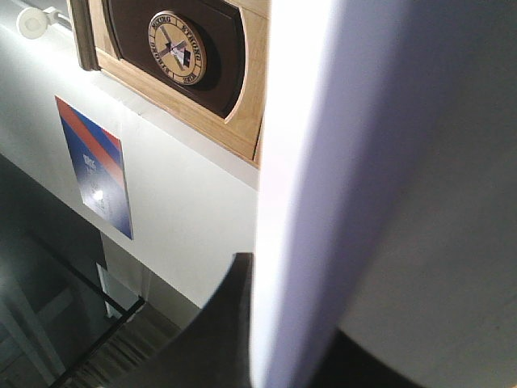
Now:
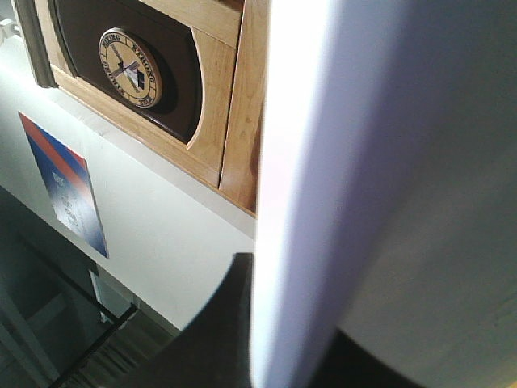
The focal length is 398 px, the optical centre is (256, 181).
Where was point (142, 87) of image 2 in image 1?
[187, 65]
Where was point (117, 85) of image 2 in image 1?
[162, 64]
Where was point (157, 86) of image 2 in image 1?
[203, 63]
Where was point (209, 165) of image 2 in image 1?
[246, 137]
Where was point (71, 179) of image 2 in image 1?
[102, 161]
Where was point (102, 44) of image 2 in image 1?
[152, 25]
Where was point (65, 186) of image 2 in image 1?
[96, 168]
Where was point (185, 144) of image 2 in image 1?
[223, 118]
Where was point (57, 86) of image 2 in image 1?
[100, 68]
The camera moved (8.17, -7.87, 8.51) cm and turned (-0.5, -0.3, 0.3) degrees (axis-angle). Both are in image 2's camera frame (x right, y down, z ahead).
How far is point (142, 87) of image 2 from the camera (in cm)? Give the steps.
Same point in image 1: (187, 65)
Lens distortion: small
With the camera's turn undone = (187, 65) rotated by (0.5, 0.3, -0.3) degrees = (188, 62)
Parallax in x = 188 - 142 = 46 px
Pixels from centre = 188 - 256 = -68 px
Depth = (focal length * move right - pixels from centre * move ahead) / parallax = (398 * 8.17 - (-68) * 8.51) / 46 = (3251.66 - (-578.68)) / 46 = 3830.34 / 46 = 83.3 cm
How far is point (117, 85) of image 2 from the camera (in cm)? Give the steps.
Same point in image 1: (162, 64)
Lens distortion: small
With the camera's turn undone = (162, 64) rotated by (0.5, 0.3, -0.3) degrees = (163, 61)
Parallax in x = 163 - 117 = 46 px
Pixels from centre = 163 - 256 = -93 px
Depth = (focal length * move right - pixels from centre * move ahead) / parallax = (398 * 8.17 - (-93) * 8.51) / 46 = (3251.66 - (-791.43)) / 46 = 4043.09 / 46 = 87.9 cm
